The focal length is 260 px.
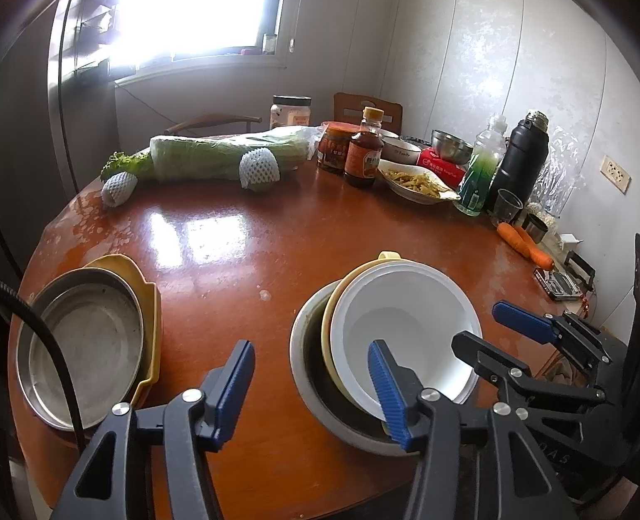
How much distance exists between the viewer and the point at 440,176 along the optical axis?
1.751ft

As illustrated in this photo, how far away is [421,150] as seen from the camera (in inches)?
23.64

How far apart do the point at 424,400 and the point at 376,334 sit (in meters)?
0.110

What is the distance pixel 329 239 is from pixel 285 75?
1279 mm

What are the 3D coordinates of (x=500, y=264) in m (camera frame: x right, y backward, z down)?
(0.308, -0.355, 0.002)

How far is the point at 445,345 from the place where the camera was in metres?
0.167

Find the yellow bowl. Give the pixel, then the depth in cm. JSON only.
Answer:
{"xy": [326, 326], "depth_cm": 14.7}

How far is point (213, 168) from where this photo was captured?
1.262 ft

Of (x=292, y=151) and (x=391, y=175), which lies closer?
(x=292, y=151)

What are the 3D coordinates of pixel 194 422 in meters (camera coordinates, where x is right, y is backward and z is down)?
(-0.039, -0.060, 0.050)

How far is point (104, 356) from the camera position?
0.132 m

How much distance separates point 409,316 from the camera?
0.616 ft

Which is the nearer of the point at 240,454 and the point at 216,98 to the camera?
the point at 240,454

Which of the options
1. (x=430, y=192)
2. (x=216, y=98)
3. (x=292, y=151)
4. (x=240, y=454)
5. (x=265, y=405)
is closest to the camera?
(x=240, y=454)

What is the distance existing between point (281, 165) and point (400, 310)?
1.102 ft

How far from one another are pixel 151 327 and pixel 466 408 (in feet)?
0.607

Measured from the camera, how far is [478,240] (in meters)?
0.403

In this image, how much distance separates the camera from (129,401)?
0.353ft
